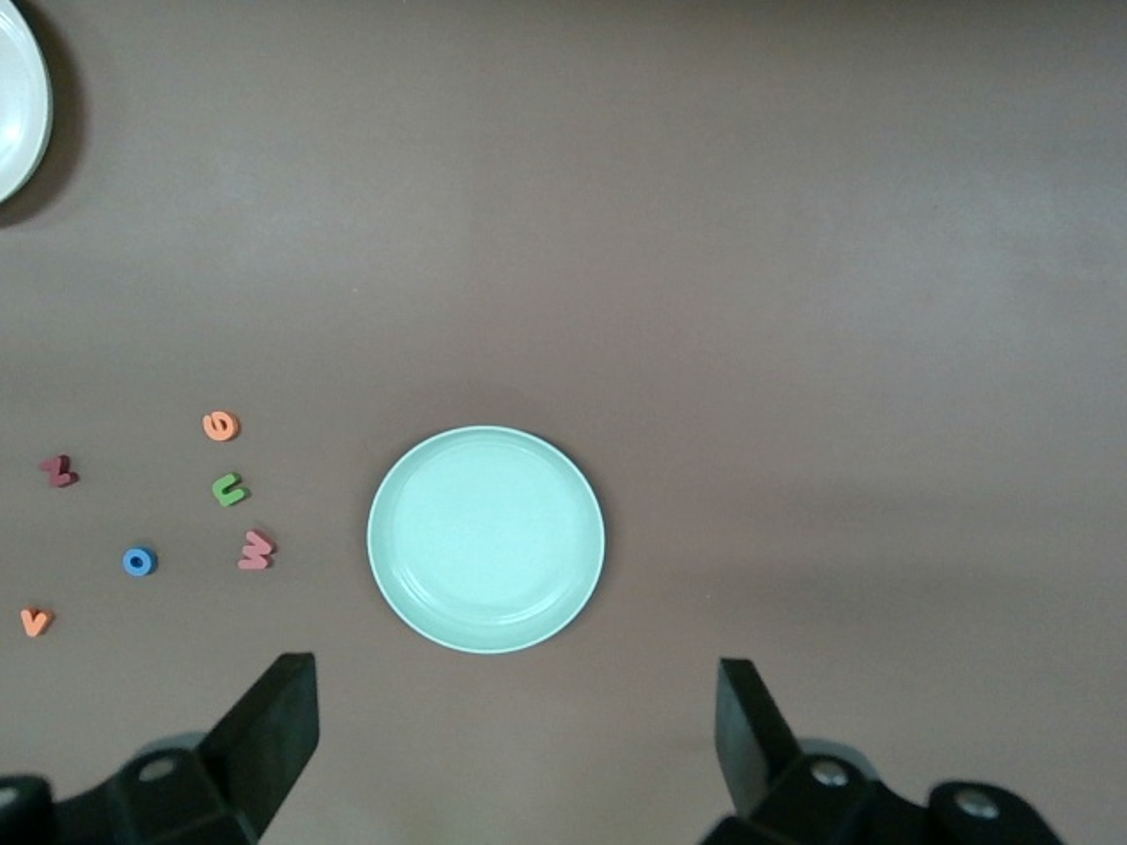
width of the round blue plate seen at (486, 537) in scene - 7.8 inches
